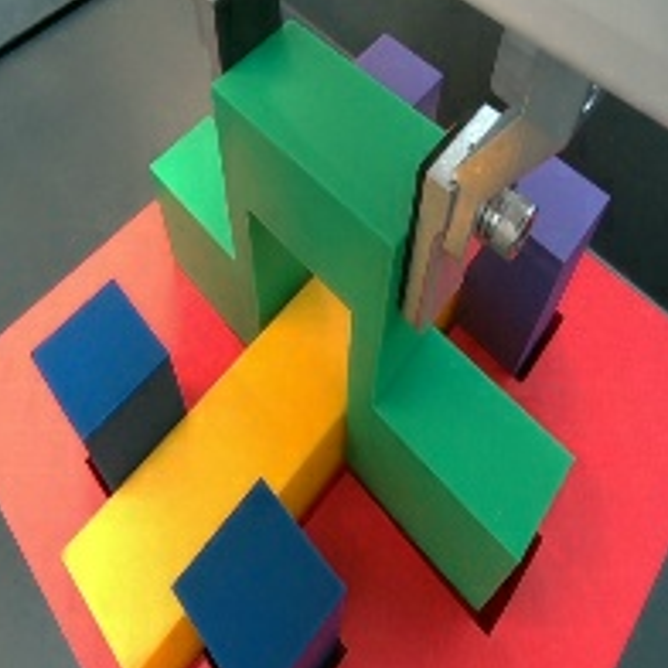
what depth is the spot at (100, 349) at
~15.3 cm

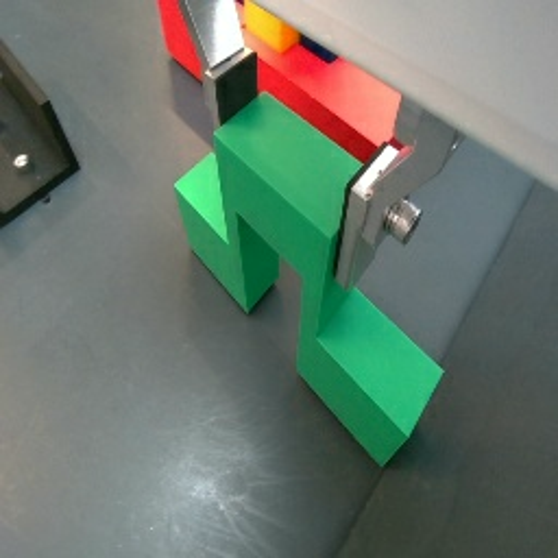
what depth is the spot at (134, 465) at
~18.5 cm

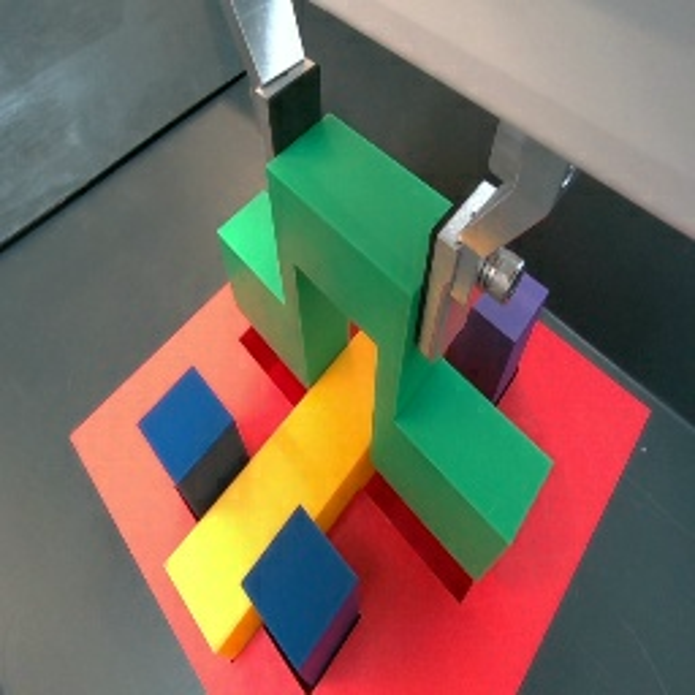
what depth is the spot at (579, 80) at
~6.1 cm

